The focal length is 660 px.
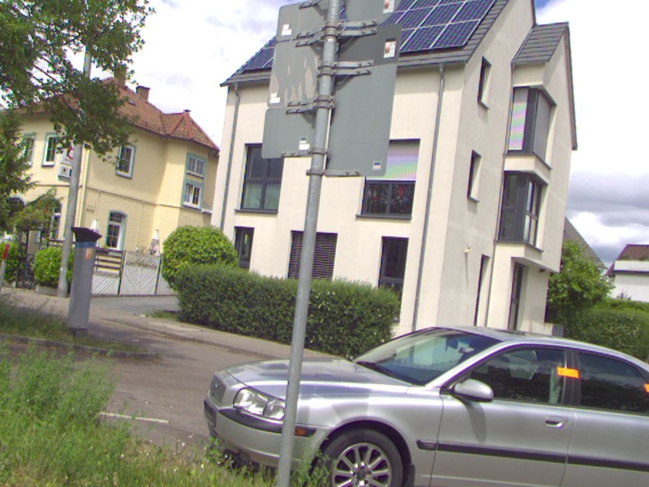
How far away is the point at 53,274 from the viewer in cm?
2206

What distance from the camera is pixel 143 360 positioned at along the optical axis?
11138 mm

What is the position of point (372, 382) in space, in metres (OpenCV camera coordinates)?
(0.33, 0.96, 4.73)

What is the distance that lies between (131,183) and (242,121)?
8.88m

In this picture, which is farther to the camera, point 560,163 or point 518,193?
point 560,163

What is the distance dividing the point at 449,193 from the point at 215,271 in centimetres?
690

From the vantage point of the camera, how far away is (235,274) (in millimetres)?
18425

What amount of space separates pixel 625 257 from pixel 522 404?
6904 centimetres

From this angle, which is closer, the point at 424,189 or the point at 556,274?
the point at 424,189

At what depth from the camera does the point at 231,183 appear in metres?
22.8

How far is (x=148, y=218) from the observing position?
99.7ft

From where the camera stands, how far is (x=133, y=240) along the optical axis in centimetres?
2968

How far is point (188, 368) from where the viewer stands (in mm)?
11112

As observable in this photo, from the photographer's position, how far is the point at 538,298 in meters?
24.8

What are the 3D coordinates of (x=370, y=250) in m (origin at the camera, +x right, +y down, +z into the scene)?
(1.33, 0.19, 19.75)

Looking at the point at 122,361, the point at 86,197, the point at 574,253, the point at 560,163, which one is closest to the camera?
the point at 122,361

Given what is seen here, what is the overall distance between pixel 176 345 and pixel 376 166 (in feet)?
39.1

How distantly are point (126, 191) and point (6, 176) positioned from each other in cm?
510

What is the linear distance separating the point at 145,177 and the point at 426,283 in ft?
53.7

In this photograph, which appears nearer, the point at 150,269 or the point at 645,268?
the point at 150,269

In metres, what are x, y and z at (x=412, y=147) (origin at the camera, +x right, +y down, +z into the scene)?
(2.53, -2.70, 19.64)

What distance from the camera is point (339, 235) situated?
20340mm

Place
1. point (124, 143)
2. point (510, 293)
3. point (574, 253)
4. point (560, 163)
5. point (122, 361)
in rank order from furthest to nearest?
point (574, 253) > point (560, 163) > point (510, 293) > point (124, 143) > point (122, 361)
